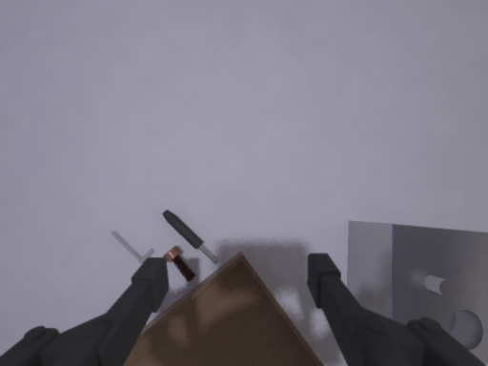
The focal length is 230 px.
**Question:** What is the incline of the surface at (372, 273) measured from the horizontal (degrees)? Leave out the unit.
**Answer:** 90

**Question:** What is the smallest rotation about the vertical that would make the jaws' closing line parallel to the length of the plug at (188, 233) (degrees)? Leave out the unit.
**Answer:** 45

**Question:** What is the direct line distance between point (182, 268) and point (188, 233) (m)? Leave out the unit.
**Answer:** 0.024

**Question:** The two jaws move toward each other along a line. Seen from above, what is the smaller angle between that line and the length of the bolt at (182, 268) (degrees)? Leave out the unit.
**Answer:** 52

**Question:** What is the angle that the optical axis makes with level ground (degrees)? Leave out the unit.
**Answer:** 81

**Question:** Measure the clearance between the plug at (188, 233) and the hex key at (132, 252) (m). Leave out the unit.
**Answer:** 0.022

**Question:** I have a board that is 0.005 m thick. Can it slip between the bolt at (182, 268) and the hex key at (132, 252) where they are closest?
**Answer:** yes

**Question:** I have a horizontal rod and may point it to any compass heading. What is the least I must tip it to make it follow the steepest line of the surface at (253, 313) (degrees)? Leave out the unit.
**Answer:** 0

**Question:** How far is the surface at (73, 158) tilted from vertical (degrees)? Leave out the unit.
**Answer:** 90

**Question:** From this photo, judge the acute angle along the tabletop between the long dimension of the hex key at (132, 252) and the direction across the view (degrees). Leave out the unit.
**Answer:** 44

